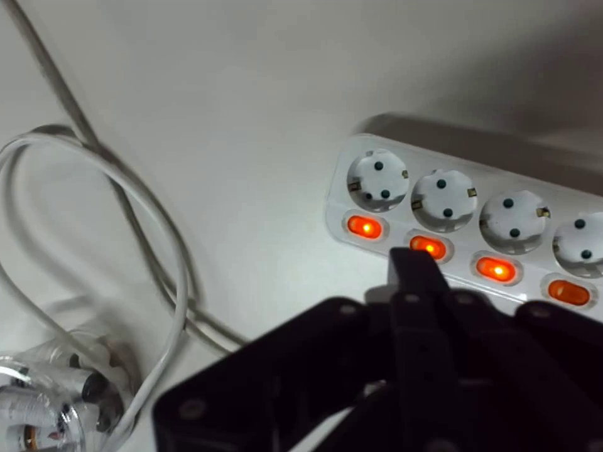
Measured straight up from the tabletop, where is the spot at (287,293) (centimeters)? 0.0 centimetres
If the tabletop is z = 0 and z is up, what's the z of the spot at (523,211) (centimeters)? 3.3 centimetres
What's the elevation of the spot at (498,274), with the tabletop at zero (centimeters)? 4.3 centimetres
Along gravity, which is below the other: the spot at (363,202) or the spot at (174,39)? The spot at (174,39)
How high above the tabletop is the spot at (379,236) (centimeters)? 4.1 centimetres
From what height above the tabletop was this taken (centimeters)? 33.0 centimetres
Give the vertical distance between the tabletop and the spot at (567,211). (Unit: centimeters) 4.0 centimetres
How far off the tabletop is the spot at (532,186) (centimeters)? 4.0 centimetres
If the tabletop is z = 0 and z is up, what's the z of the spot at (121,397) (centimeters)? 2.4 centimetres
